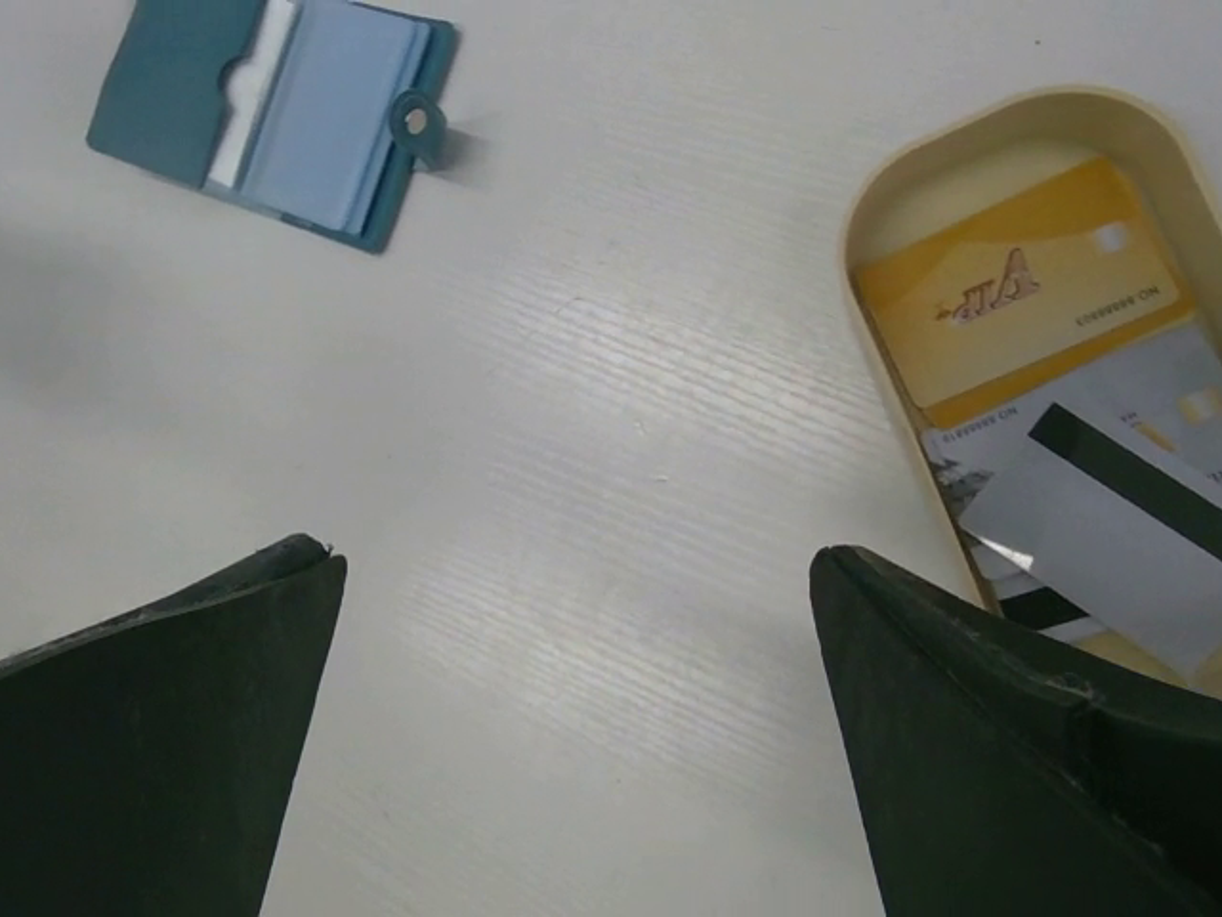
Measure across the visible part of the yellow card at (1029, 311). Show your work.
True size ~ 6.0 cm
Endpoints: (982, 212), (1061, 376)
Size in the image = sqrt((1061 - 982)**2 + (376 - 212)**2) = 182 px
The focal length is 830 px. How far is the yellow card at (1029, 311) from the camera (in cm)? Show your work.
Distance from the camera = focal length * true size / size in the image = 830 * 6.0 / 182 = 27.4 cm
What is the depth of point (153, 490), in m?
0.400
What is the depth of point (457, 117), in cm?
35.3
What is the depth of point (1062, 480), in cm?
25.7
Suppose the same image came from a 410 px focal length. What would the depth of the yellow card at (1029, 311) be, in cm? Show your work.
Distance from the camera = focal length * true size / size in the image = 410 * 6.0 / 182 = 13.5 cm
